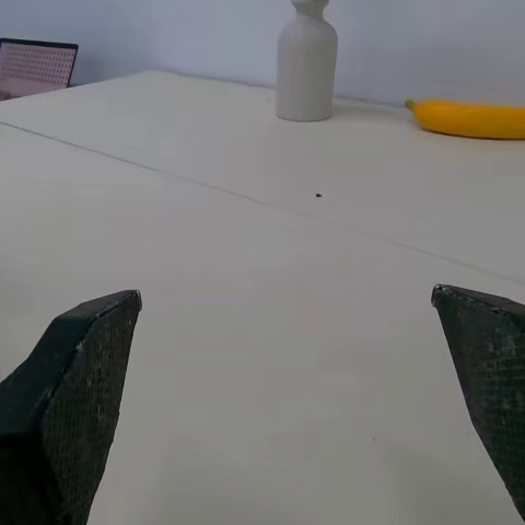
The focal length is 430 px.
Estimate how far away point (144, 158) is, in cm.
47.7
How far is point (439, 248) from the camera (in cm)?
30.2
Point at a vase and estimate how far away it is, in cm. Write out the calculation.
Position in the image: (308, 61)
Edge pixels: (276, 59), (336, 61)
Size in pixels = √((336 - 276)² + (61 - 59)²) = 60 px
Real size ≈ 7.7 cm
Depth = focal length × real size / size in pixels = 430 × 7.7 / 60 = 55.2 cm
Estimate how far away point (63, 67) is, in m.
1.056
